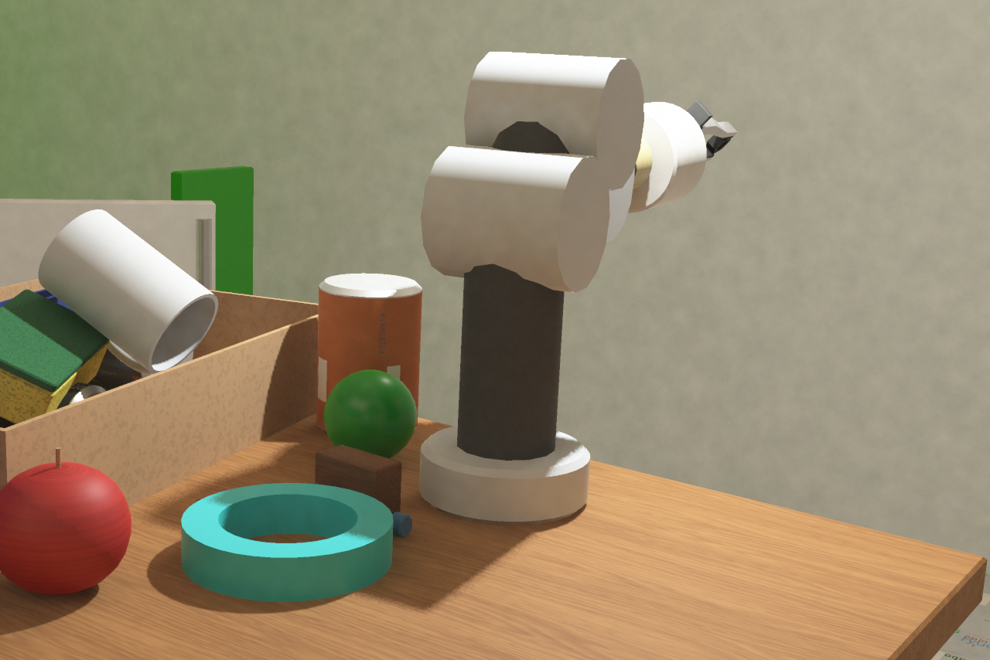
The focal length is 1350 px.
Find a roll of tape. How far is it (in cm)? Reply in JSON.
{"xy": [286, 563], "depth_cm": 68.3}
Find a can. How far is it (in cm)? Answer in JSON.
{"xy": [367, 331], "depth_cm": 93.7}
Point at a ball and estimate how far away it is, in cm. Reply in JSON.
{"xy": [370, 413], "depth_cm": 88.0}
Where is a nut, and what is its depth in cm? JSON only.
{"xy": [716, 144], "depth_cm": 116.3}
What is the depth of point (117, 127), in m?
4.145
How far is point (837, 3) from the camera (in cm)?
304.7
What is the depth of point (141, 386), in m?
0.807
